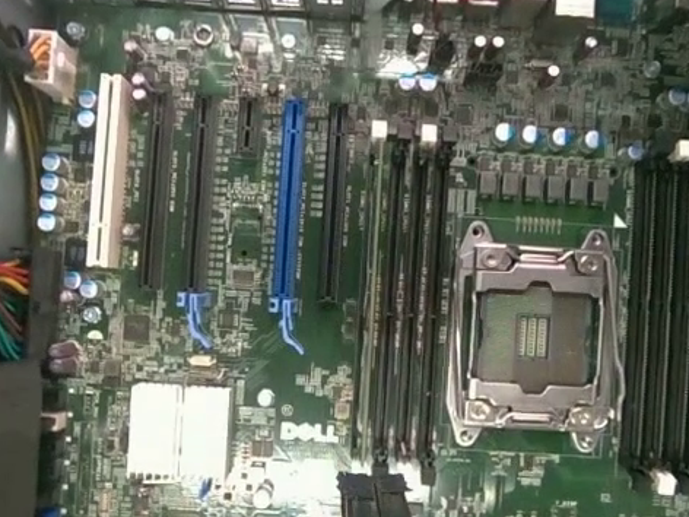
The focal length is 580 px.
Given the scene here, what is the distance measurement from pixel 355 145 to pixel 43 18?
0.156m

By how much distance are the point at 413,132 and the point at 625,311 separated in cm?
12.9

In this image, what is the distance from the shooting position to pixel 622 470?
10.27 inches

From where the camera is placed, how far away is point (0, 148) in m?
0.246

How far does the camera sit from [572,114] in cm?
27.0

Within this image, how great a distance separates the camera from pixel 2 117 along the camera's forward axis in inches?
9.66

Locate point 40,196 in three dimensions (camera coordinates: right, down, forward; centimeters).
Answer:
(-14.1, -2.9, 26.5)

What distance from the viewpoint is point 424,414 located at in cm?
26.0

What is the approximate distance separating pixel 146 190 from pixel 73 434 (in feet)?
0.386

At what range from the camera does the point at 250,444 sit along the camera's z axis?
0.853 ft

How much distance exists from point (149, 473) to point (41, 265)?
104 millimetres

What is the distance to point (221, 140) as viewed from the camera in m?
0.269

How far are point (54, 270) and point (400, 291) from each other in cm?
15.5

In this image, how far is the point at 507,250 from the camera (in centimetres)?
26.2

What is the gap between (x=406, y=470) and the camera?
0.256 m

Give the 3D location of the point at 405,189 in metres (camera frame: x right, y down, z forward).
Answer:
(0.028, -0.032, 0.266)

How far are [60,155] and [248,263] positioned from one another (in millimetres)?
101

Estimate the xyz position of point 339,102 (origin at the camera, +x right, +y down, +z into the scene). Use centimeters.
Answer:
(-0.2, -7.0, 26.0)
